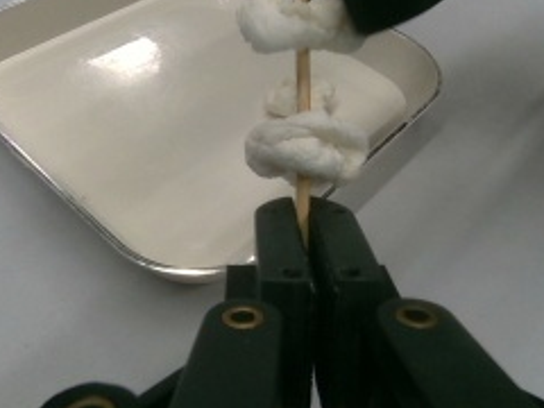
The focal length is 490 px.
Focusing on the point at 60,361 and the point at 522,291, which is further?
the point at 522,291

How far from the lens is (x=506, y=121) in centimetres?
21.4

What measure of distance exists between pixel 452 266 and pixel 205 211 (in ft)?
0.272

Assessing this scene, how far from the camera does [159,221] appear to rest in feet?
0.521

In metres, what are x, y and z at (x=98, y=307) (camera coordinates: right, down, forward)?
(-0.050, 0.030, 0.139)

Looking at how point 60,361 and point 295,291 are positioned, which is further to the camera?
point 60,361

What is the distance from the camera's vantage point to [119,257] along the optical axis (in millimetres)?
150

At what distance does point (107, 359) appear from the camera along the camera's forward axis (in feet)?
0.426

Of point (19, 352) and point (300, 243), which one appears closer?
point (300, 243)

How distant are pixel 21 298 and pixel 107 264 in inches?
1.01

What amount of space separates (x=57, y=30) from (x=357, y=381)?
199mm

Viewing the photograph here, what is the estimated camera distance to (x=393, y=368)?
0.208 ft

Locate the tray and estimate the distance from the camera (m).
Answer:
(128, 150), 0.176 m

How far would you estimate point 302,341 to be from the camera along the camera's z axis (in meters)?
0.076

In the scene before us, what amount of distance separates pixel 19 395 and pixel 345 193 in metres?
0.119

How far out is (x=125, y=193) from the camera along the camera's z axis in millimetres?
164

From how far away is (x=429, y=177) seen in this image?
188mm

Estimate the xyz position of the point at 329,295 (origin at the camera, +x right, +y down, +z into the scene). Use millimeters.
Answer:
(9, 14, 76)
